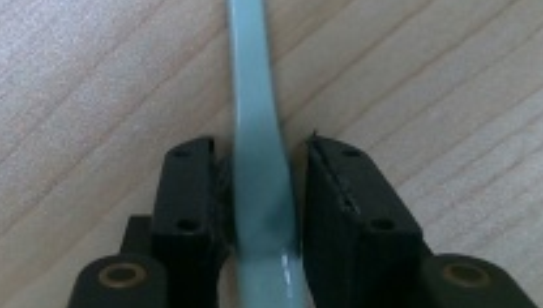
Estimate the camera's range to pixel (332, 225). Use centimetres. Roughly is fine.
8 cm

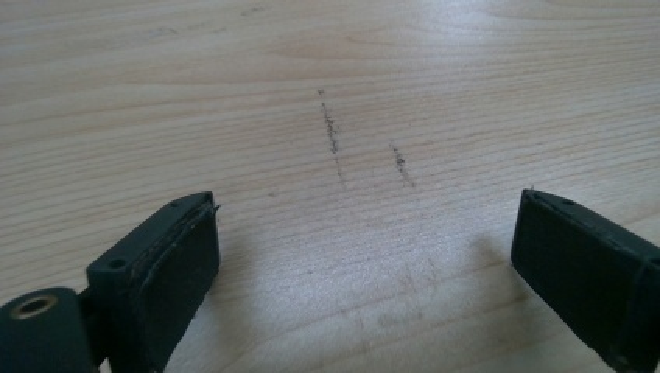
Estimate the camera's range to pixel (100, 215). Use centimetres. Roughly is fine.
11 cm

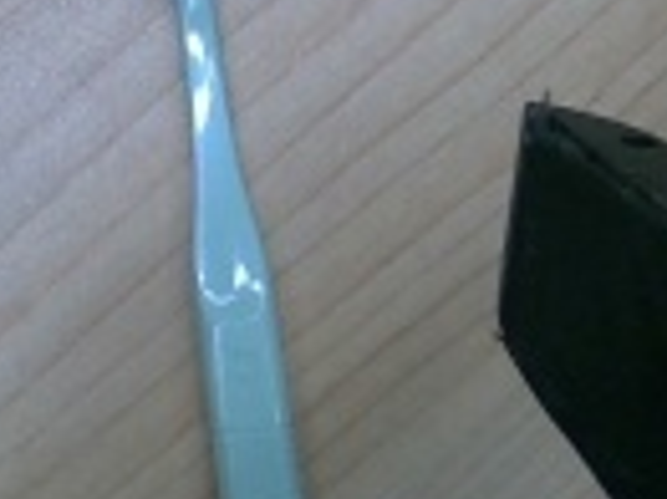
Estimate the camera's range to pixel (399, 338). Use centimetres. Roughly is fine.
19 cm

